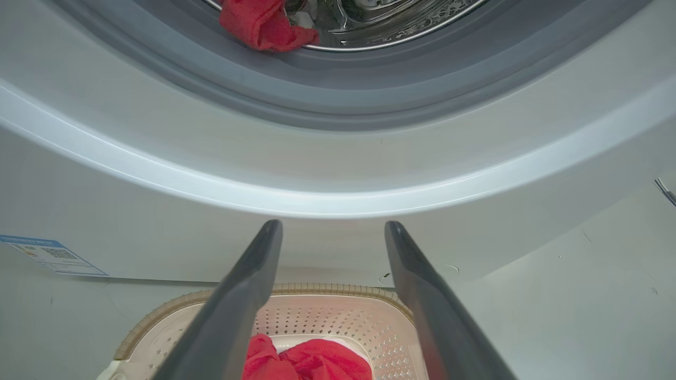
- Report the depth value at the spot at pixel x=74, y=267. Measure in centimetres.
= 27
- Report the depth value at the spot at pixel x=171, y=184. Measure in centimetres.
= 17
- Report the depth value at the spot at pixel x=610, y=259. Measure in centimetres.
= 55
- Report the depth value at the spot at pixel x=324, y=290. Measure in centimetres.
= 24
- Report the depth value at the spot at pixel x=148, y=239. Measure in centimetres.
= 22
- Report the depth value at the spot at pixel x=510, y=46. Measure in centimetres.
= 12
